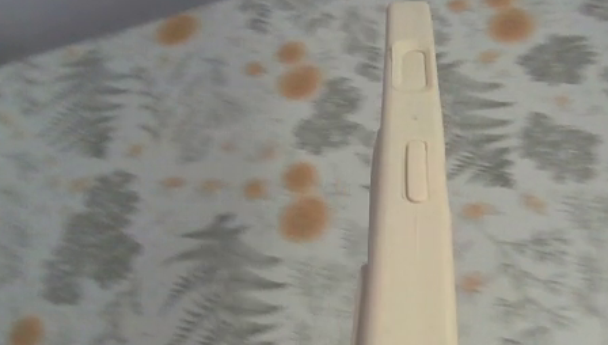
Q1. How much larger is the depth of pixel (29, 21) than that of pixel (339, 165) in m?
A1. Roughly 0.236 m.

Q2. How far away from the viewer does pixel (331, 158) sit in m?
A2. Roughly 0.494 m.

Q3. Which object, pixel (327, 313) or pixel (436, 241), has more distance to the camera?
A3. Pixel (327, 313).

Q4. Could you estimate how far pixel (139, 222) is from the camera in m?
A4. Roughly 0.519 m.

